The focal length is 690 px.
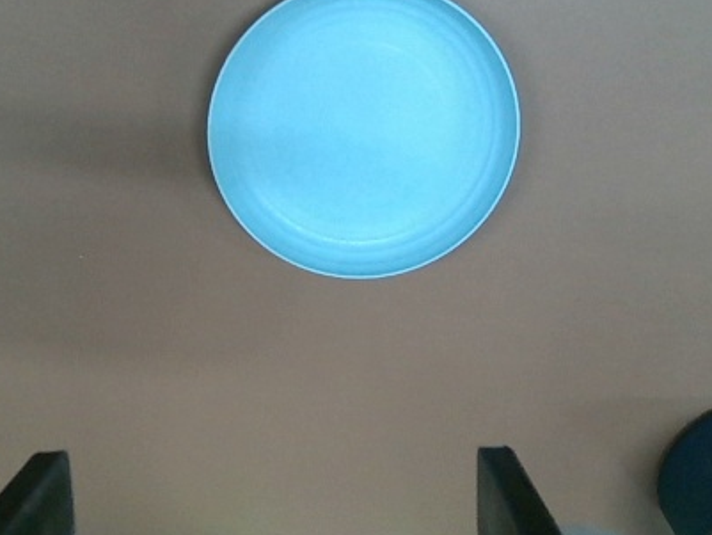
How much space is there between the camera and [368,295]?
51.1 cm

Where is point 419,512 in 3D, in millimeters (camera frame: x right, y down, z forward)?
(54, 209, 611)

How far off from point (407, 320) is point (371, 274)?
61mm

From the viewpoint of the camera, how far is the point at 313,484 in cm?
59.2

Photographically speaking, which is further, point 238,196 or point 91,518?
point 91,518

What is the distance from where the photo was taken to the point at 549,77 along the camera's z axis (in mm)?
442

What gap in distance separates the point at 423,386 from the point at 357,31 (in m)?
0.277

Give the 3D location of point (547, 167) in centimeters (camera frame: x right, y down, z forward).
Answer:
(13.0, -6.8, 47.1)

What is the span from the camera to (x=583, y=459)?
0.590 meters

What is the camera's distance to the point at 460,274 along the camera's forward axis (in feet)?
1.661

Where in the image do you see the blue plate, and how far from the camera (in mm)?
(363,125), 449 mm

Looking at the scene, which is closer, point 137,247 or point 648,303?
point 137,247

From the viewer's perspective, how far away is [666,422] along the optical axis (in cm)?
57.5

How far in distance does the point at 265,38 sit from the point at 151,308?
21.8 cm

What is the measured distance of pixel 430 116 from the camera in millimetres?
448

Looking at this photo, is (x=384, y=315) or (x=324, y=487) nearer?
(x=384, y=315)

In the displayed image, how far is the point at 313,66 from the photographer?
16.90 inches

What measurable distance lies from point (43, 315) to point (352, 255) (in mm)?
237
